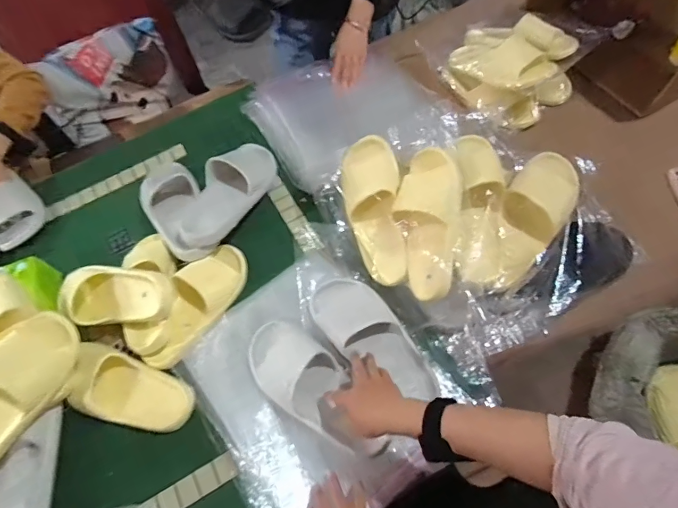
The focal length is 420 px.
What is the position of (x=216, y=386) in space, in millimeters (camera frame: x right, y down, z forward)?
(-194, 211, 675)

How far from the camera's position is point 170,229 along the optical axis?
2.603ft

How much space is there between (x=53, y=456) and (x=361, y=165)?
66.7 centimetres

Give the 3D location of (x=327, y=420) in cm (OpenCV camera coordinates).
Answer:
(-1.6, 25.1, 63.1)

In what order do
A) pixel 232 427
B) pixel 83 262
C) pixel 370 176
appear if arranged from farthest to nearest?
pixel 83 262
pixel 370 176
pixel 232 427

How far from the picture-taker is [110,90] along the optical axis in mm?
1164

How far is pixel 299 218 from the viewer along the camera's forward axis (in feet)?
2.727

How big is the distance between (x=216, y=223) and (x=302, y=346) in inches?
10.71

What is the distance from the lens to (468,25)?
953mm

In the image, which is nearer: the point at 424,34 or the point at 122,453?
the point at 122,453

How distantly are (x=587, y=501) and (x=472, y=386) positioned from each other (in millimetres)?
302

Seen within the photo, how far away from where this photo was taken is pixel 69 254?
35.16 inches

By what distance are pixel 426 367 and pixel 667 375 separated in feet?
1.233

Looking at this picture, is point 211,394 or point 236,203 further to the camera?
point 236,203

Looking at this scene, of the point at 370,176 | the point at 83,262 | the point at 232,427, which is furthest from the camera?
the point at 83,262

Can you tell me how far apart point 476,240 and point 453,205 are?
6.5 centimetres

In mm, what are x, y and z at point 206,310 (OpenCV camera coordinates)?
(-228, 97, 734)

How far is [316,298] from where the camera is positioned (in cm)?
72.2

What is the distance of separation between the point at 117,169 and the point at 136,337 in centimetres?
43.7

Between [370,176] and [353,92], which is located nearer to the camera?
[370,176]

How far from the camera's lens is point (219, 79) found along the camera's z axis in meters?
2.011

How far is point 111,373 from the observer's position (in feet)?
2.325

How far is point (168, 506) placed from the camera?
628 mm
